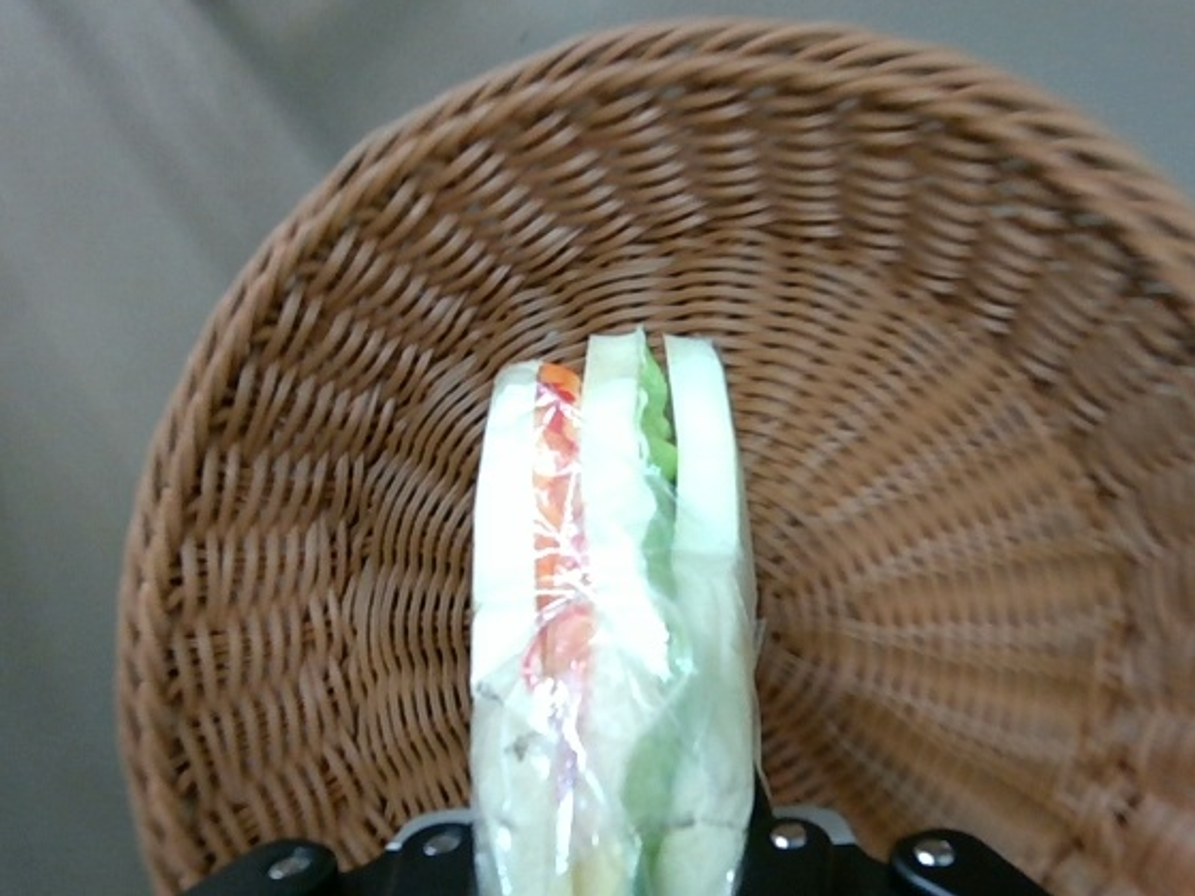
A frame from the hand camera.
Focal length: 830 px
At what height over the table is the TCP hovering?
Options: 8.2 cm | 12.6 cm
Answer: 8.2 cm
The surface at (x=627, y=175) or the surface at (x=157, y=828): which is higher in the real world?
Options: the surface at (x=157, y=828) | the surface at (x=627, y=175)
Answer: the surface at (x=157, y=828)
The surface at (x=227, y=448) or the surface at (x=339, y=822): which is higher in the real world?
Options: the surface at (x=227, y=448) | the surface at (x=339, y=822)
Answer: the surface at (x=227, y=448)
